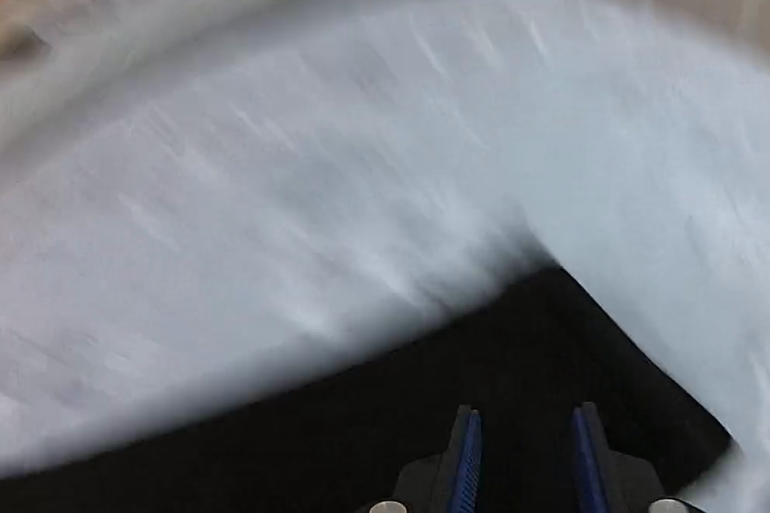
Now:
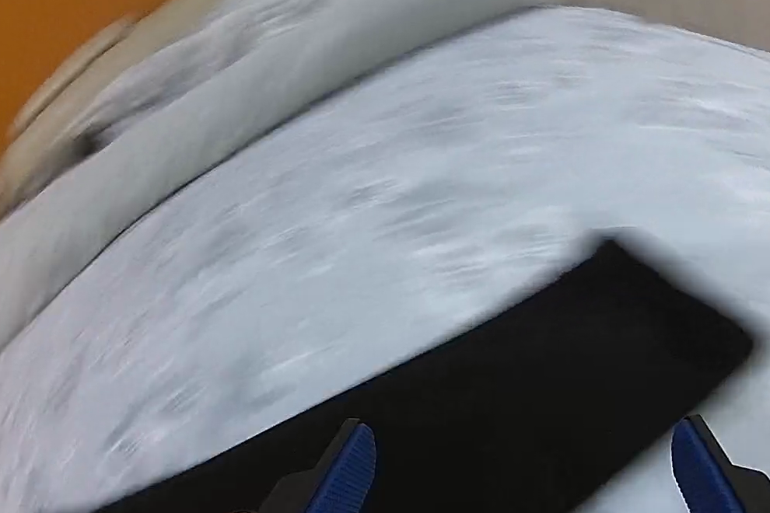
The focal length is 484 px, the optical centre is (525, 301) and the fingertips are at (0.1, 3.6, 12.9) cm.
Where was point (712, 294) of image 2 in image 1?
[668, 359]
